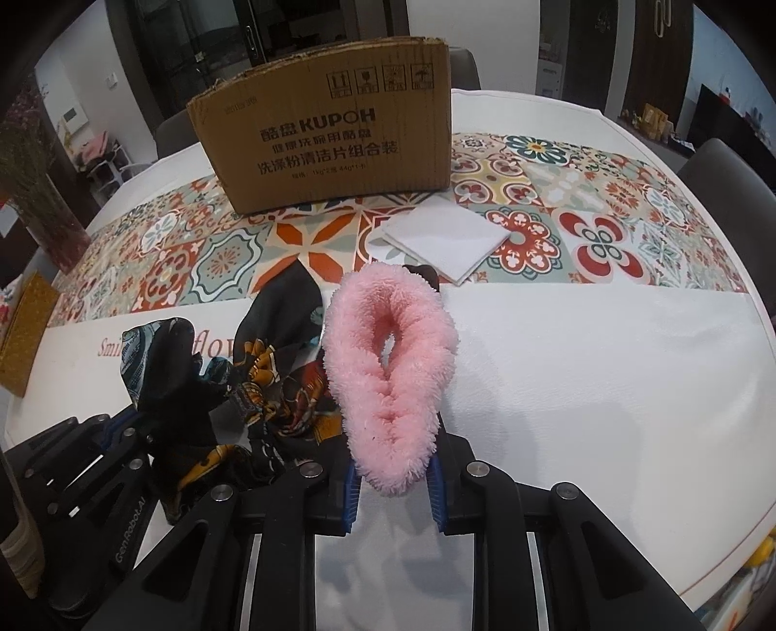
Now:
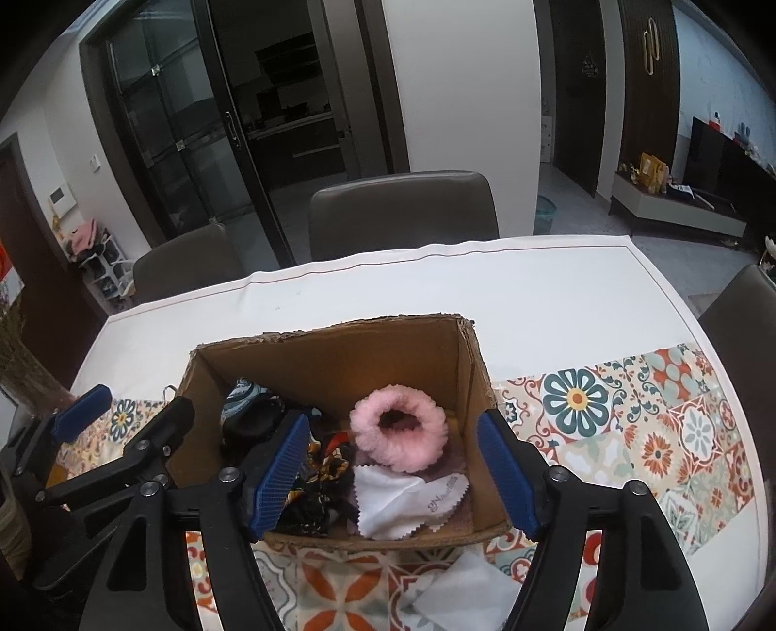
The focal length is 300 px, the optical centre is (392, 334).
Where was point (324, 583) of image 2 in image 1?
[294, 234]
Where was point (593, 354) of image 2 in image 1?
[551, 137]
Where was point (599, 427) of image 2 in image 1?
[558, 163]
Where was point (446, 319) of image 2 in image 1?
[416, 38]
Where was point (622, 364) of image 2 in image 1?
[579, 147]
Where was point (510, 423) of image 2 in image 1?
[477, 147]
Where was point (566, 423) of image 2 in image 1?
[526, 153]
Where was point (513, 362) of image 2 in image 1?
[480, 127]
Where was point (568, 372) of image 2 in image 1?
[528, 137]
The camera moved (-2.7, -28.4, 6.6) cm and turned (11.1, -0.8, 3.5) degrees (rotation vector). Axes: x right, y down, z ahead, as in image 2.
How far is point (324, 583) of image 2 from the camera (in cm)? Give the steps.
Match in image 1: (294, 234)
Lens distortion: too large to triangulate
Estimated depth ≈ 21.4 cm
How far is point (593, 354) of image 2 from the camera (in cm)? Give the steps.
Match in image 1: (551, 137)
Lens distortion: too large to triangulate
Estimated depth ≈ 33.5 cm
